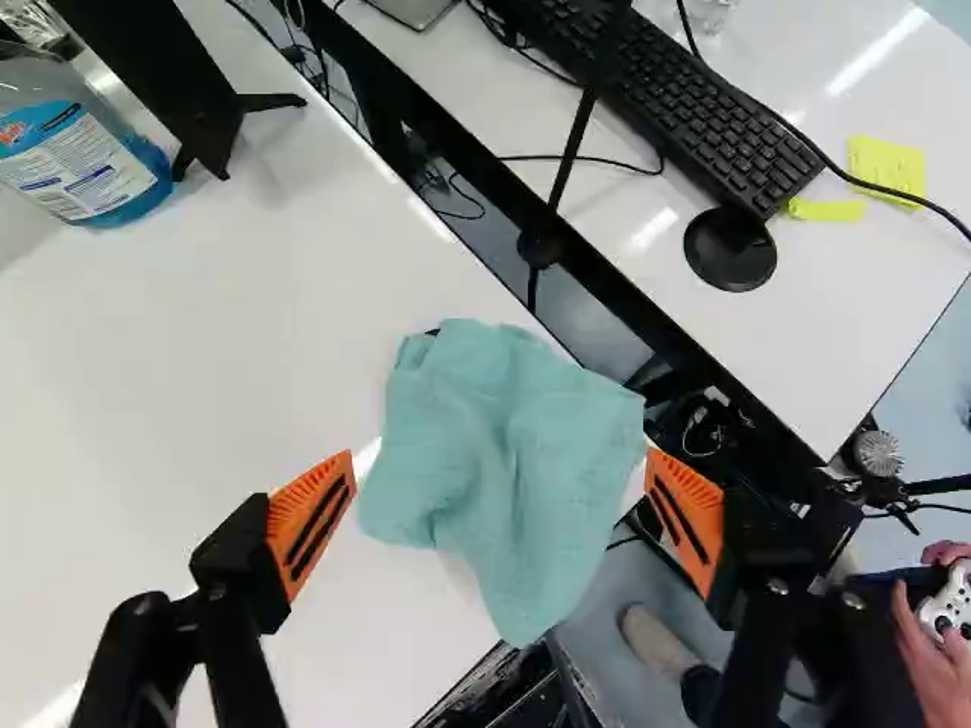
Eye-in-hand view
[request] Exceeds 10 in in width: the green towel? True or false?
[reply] false
